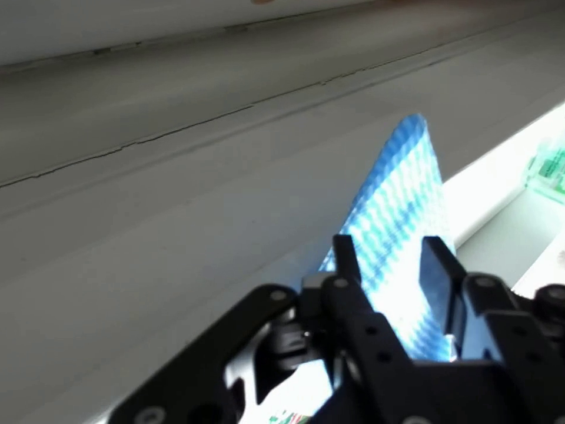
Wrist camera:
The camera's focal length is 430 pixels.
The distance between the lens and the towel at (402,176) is 0.205 meters.
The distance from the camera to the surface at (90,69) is 0.327 meters.
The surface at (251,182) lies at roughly 0.286 meters from the camera.
